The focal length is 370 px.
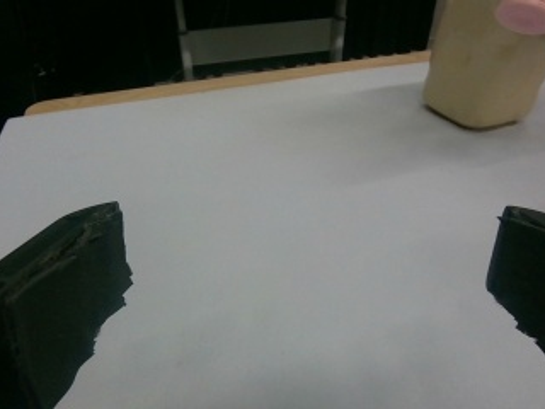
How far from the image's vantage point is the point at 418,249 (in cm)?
22.3

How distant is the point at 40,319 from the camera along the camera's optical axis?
61mm

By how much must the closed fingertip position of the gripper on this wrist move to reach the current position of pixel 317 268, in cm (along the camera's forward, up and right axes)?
(9.9, -3.0, 1.6)

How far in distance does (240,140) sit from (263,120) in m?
0.047

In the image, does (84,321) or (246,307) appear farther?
(246,307)

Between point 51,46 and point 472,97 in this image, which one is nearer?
point 472,97

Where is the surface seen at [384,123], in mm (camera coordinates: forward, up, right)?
(360, 79, 109)

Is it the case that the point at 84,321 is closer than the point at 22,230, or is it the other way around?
the point at 84,321

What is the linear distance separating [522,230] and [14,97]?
1.459 meters

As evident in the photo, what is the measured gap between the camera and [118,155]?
31.2cm

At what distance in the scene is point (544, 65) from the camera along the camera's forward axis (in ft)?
1.046

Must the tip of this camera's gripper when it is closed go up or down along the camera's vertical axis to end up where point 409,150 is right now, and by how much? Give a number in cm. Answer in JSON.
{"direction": "up", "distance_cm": 5.3}

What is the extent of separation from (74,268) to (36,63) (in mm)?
1676

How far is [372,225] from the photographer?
0.240 m

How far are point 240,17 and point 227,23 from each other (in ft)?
0.221

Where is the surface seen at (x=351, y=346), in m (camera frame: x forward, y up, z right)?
(0.173, -0.067, 0.037)

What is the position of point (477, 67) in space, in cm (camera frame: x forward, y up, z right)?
(31.2, 11.7, 17.5)

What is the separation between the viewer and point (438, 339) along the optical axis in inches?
6.92

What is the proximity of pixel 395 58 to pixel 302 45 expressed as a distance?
1342 mm

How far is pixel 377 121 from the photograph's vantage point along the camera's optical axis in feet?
1.190

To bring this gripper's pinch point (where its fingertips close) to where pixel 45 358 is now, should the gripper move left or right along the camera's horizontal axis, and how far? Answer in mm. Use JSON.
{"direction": "left", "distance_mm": 49}

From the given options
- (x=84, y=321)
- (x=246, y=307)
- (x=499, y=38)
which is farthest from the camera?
(x=499, y=38)

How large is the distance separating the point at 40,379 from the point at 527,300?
97mm

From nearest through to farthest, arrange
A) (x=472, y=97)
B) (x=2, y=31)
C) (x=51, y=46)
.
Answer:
1. (x=472, y=97)
2. (x=2, y=31)
3. (x=51, y=46)

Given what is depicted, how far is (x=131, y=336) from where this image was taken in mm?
177

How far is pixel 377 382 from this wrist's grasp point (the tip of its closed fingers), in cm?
9.2

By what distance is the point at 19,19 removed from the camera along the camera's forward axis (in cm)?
109.4
